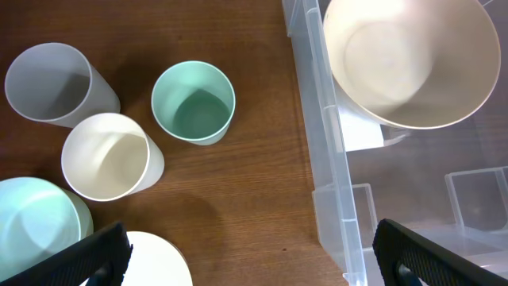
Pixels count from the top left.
From where the picture was taken, the white cup seen at [107, 155] is about 28.2 cm away.
The gripper's vertical error to the grey cup seen at [51, 83], expressed in its own frame, is 0.9 cm up.
From where the picture was taken, the green cup seen at [193, 101] is about 30.9 cm away.
To grasp the green cup seen at [193, 101], the jaws have to slide left.
To grasp the white cup seen at [107, 155], the jaws have to slide left.
The forward distance from the fingertips along the tool axis to the grey cup seen at [51, 83] is 20.4 cm.
The grey cup seen at [51, 83] is positioned to the gripper's left.
